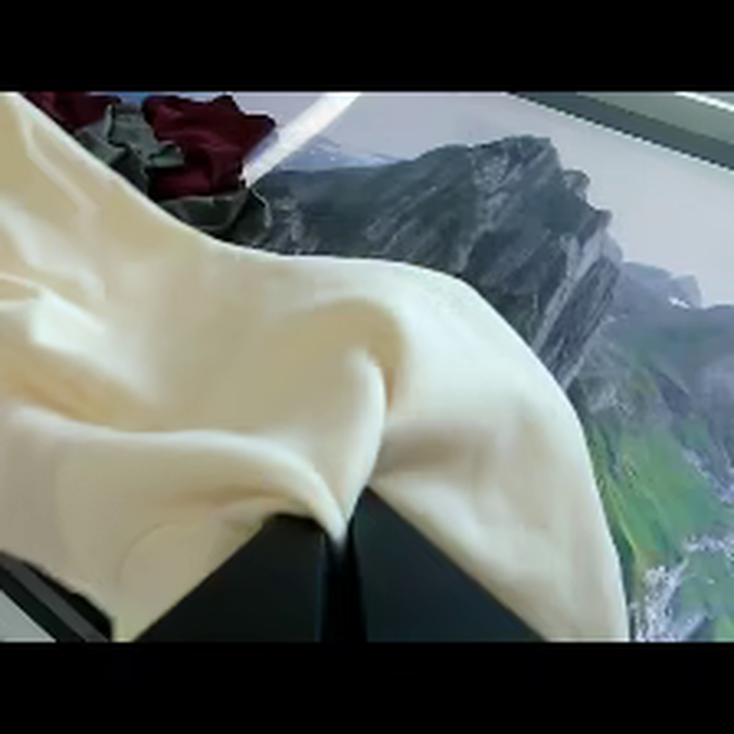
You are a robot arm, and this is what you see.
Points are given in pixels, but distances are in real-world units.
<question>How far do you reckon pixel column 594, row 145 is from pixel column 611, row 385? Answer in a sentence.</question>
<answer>The real-world distance between pixel column 594, row 145 and pixel column 611, row 385 is approximately 38.9 cm.</answer>
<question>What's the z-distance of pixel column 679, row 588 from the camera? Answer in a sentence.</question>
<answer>In camera coordinates, pixel column 679, row 588 has a depth of 64.1 cm.</answer>
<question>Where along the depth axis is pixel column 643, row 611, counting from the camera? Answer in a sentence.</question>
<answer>Looking through the camera, pixel column 643, row 611 is about 63.0 cm away.</answer>
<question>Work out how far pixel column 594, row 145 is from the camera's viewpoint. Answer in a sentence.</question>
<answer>Pixel column 594, row 145 lies at roughly 98.2 cm from the camera.</answer>
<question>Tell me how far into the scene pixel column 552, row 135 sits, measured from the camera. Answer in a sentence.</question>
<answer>The scene depth at pixel column 552, row 135 is 100.4 cm.</answer>
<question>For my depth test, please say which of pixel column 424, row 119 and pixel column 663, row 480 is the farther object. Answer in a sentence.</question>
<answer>Of the pair pixel column 424, row 119 and pixel column 663, row 480, the one farther out is pixel column 424, row 119.</answer>
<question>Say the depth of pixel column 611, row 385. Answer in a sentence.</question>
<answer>From the lens, pixel column 611, row 385 is about 76.6 cm away.</answer>
